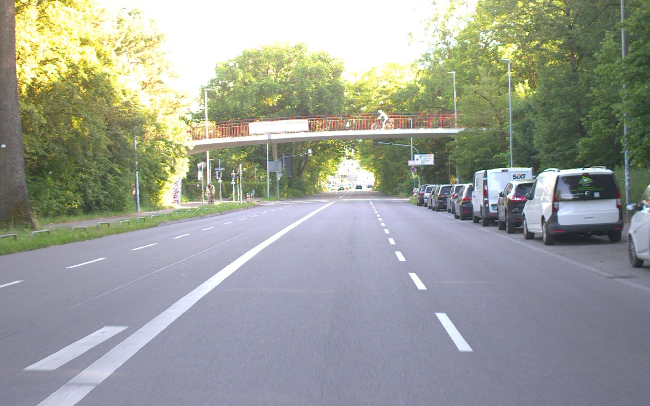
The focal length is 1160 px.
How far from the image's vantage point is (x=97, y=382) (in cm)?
882

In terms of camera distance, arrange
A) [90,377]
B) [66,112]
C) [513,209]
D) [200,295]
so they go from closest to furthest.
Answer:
[90,377], [200,295], [513,209], [66,112]

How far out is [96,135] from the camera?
48598 mm

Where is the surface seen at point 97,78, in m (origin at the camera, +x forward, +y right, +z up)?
(48.14, -9.35, 4.96)

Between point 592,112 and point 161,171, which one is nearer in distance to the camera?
point 592,112

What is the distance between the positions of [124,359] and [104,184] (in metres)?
45.5

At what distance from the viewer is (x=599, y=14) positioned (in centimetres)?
5078

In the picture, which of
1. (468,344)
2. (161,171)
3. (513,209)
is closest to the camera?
(468,344)

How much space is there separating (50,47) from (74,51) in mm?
1268

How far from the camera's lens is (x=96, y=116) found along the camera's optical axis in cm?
4878

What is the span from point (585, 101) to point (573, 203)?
22995 millimetres

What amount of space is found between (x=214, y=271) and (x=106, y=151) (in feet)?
124

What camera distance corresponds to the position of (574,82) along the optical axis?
1949 inches

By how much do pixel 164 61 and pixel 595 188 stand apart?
56.1 metres

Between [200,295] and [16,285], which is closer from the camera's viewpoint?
[200,295]

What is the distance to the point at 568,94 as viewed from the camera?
49.4m

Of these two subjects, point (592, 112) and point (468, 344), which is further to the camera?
point (592, 112)

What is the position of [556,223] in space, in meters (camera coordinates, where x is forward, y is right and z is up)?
(27.96, 5.63, -0.58)

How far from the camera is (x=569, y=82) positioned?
49416 mm

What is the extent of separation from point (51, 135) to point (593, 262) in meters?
34.0

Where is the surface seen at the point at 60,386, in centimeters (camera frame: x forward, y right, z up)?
(862, -195, -139)

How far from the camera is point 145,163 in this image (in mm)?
61503

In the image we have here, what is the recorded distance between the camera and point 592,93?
49.1 meters
